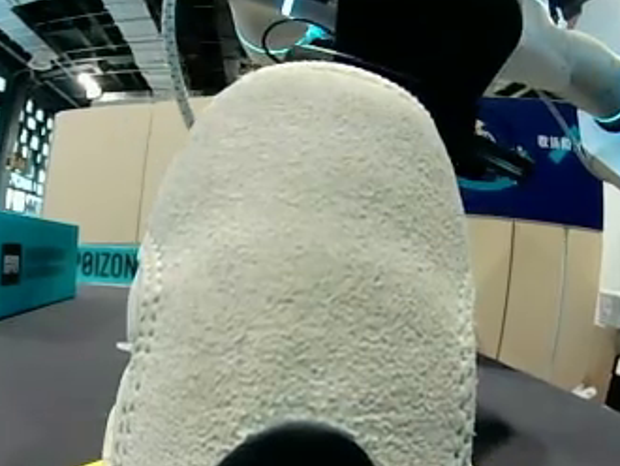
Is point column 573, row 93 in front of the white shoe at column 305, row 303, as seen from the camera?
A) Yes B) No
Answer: B
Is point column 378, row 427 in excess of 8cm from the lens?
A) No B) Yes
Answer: A
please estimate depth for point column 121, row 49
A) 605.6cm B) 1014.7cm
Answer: A
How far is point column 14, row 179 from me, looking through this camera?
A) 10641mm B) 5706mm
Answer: B
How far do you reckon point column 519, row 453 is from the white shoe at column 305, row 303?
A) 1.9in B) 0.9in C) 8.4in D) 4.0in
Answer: C
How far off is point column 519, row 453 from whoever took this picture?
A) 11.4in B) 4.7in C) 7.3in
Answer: C
